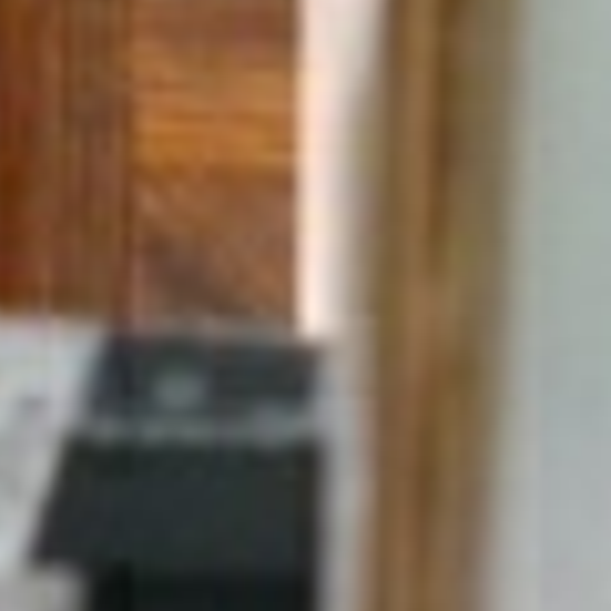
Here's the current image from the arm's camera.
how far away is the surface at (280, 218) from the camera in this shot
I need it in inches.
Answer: around 14.6 inches
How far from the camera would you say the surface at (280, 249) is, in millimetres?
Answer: around 371 millimetres
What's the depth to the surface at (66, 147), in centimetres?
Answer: around 21.2 centimetres
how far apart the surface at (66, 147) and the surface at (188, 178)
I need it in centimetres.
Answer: around 15.3 centimetres
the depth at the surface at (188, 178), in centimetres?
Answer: around 36.5 centimetres
